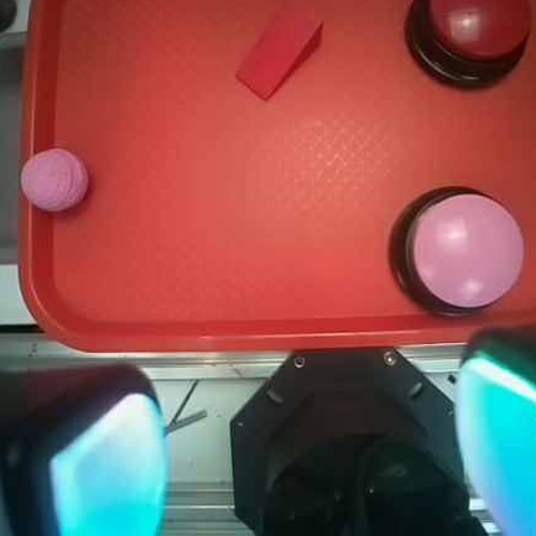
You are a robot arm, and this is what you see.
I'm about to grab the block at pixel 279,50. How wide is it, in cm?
~3.3 cm
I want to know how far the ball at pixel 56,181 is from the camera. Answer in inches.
~10.3 in
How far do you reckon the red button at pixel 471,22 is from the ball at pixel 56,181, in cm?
~29.2 cm
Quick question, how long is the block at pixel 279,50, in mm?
~66 mm
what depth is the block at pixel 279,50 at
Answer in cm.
~28.0 cm
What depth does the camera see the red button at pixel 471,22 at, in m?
~0.261 m
